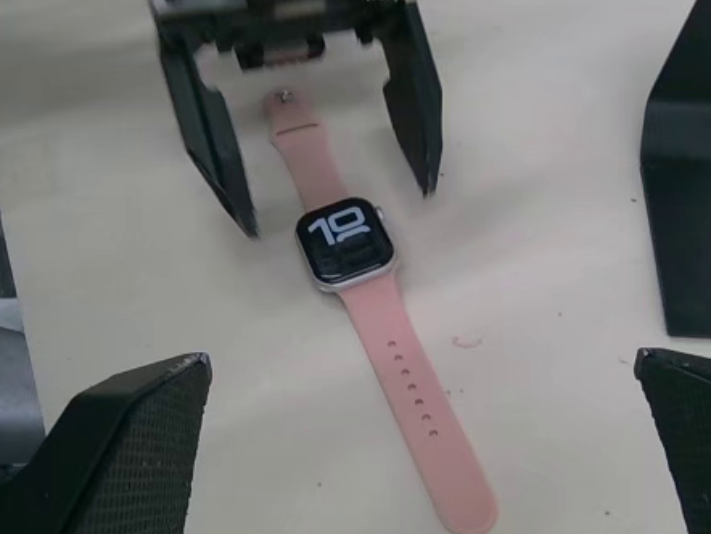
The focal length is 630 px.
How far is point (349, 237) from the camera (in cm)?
25.3
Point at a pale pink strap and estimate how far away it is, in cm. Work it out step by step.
Pixel: (433, 433)
Endpoints: (396, 420), (446, 397)
Span in pixels = √((446 - 396)² + (420 - 397)²) = 55 px
True span ≈ 2.1 cm
Depth = focal length · true span / span in pixels = 630 · 2.1 / 55 = 24.1 cm
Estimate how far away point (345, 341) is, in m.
0.254
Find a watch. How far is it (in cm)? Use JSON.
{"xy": [345, 240], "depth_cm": 25.2}
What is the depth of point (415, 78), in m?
0.247
